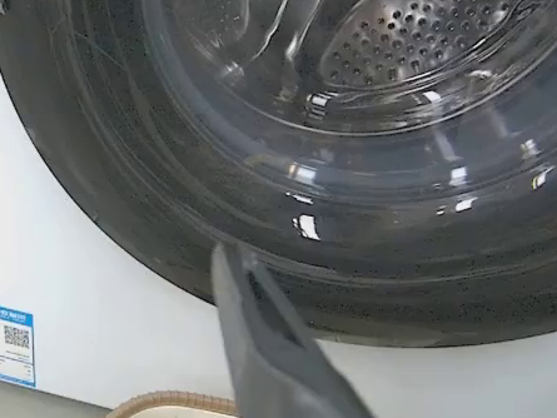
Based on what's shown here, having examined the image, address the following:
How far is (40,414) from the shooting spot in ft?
1.997

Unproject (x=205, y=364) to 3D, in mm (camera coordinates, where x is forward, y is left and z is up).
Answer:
(552, 64, -141)

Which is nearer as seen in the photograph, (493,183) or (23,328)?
(493,183)

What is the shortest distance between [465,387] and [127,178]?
326 mm

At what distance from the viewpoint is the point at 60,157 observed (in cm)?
40.8

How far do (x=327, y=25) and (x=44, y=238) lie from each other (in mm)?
273

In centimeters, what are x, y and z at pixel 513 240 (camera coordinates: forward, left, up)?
(42.4, -14.0, -2.1)

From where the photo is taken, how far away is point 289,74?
0.447 m

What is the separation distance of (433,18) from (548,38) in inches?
2.68

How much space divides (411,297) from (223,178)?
147 mm

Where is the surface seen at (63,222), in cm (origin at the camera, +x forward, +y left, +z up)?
(47.8, 17.2, -1.1)

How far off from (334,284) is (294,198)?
65 mm

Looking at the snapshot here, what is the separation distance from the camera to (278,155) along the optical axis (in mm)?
465

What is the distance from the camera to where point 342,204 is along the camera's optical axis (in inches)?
17.75

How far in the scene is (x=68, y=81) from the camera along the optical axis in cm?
38.6

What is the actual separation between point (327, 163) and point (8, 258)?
27.9cm

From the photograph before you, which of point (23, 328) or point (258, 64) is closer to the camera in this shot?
point (258, 64)

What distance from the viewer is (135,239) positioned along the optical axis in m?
0.437

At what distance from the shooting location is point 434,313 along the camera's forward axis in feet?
1.459

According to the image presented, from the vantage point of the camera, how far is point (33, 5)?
0.361m
